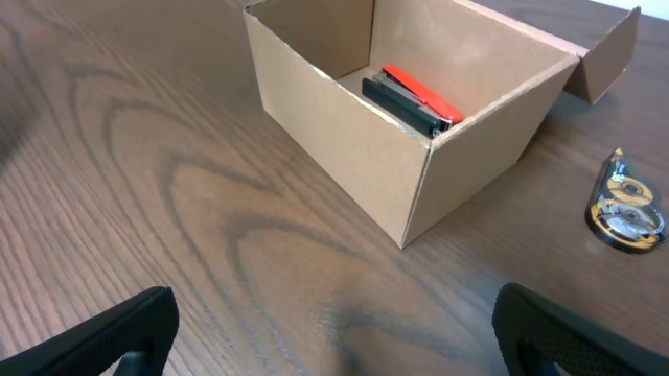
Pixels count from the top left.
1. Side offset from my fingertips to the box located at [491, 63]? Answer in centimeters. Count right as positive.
12.0
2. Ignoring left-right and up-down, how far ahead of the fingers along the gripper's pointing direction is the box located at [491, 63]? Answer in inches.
7.8
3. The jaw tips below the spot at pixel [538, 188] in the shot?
yes
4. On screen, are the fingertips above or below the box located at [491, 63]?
below
